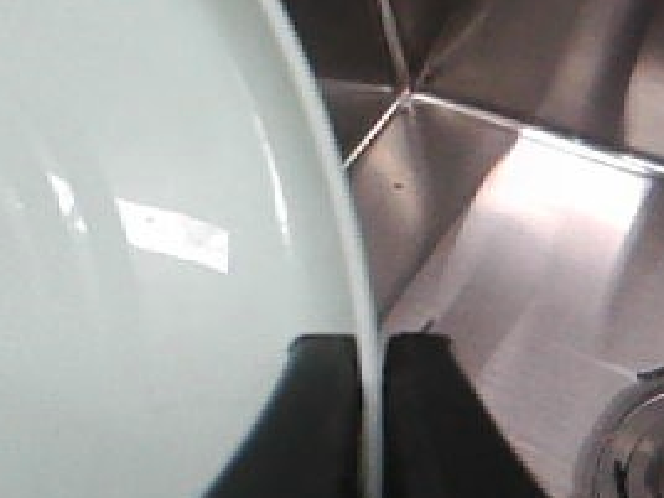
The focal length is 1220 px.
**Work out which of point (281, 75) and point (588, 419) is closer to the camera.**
point (281, 75)

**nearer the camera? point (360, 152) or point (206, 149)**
point (206, 149)

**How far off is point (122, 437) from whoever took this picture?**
15.1 centimetres

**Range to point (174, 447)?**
14.9 centimetres

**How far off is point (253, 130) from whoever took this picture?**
14.9 centimetres

